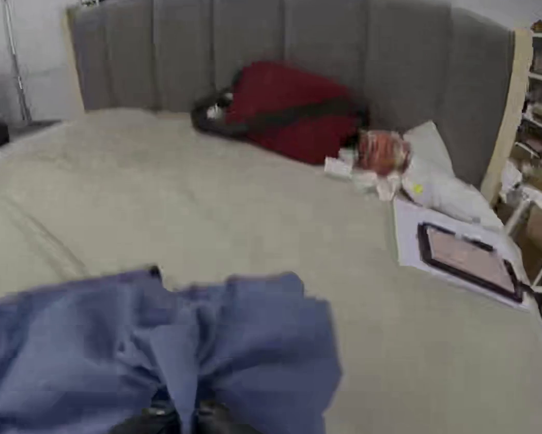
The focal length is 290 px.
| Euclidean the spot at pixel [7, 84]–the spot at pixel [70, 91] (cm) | 100.4 |
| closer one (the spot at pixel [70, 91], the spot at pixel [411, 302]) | spot at pixel [411, 302] |
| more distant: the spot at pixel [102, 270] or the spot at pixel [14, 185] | spot at pixel [14, 185] |
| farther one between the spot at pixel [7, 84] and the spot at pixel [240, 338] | spot at pixel [7, 84] |
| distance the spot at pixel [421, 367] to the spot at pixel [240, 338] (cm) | 15.7 |
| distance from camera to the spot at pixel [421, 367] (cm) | 20.2 |
